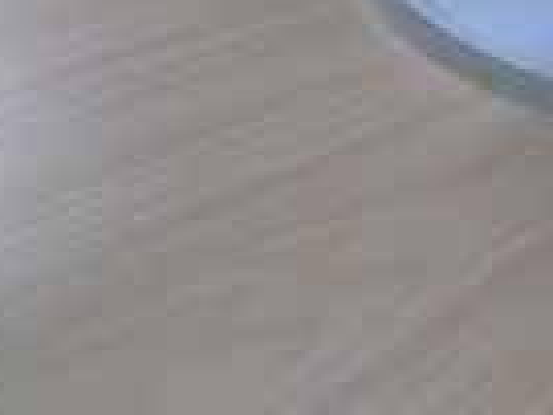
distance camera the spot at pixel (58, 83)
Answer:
Approx. 0.302 m
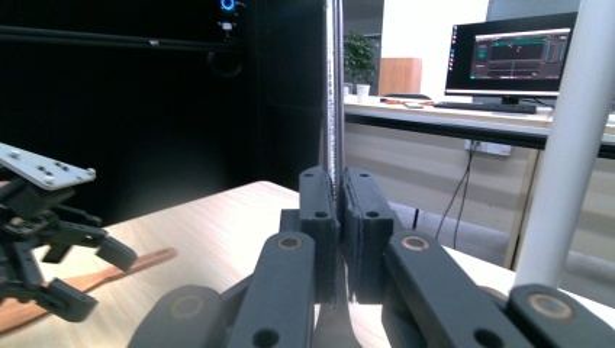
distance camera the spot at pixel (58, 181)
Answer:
Approx. 0.271 m
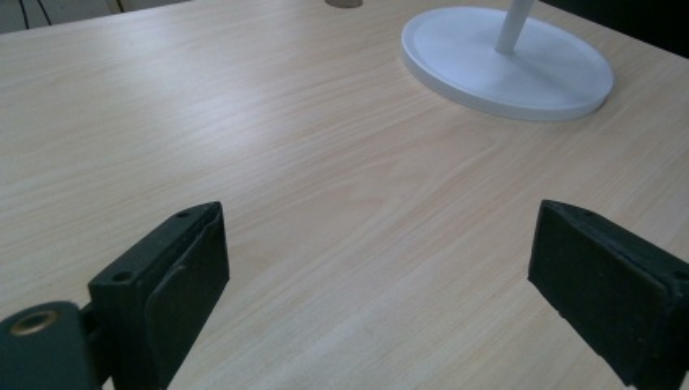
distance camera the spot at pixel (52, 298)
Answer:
Approx. 0.173 m
